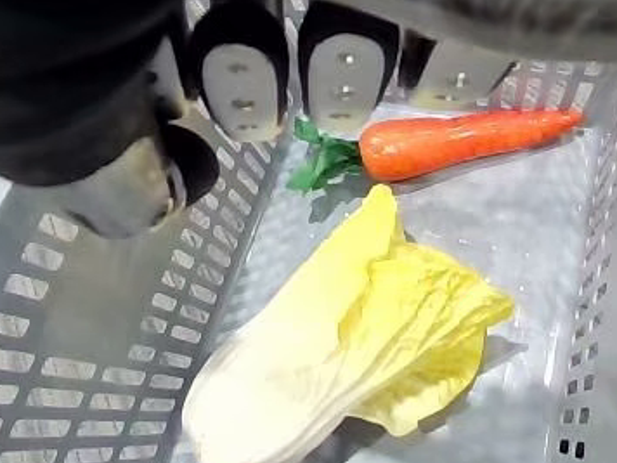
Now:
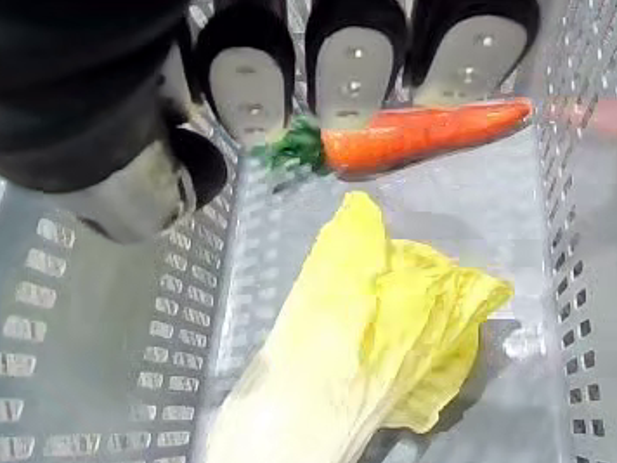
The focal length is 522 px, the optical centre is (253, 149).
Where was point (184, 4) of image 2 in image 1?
on the gripper
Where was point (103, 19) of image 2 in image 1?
on the gripper
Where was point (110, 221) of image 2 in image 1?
on the gripper
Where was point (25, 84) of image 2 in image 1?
on the gripper
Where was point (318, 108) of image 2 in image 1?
on the gripper
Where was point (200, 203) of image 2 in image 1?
on the gripper
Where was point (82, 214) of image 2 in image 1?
on the gripper
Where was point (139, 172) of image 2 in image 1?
on the gripper
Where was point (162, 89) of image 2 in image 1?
on the gripper
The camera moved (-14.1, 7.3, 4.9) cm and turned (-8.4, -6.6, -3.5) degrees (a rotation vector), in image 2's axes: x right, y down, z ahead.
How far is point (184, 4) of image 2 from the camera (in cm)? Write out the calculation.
In image 1: it moves with the camera, so can't triangulate
Depth ≈ 6.3 cm
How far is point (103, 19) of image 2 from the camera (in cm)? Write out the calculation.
In image 1: it moves with the camera, so can't triangulate
Depth ≈ 5.4 cm
